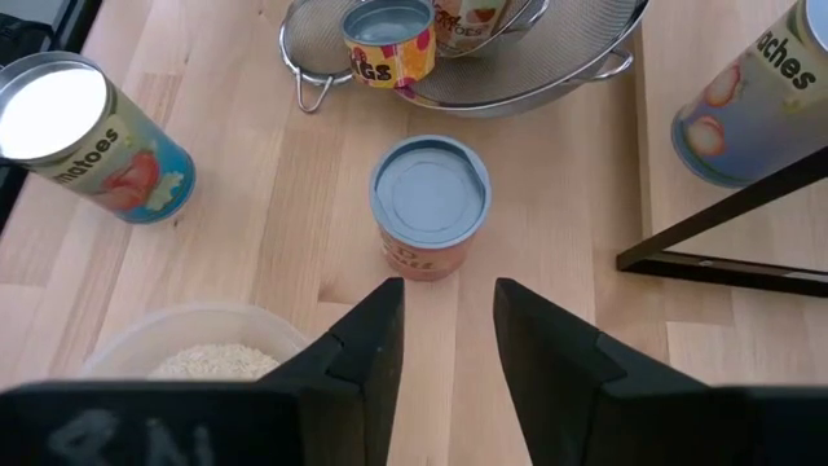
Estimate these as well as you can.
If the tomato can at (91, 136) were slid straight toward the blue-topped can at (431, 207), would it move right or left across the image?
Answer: Right
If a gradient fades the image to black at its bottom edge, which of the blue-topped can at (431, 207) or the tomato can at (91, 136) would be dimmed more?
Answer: The blue-topped can
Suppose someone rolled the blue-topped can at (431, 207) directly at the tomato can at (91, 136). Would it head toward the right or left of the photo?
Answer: Left
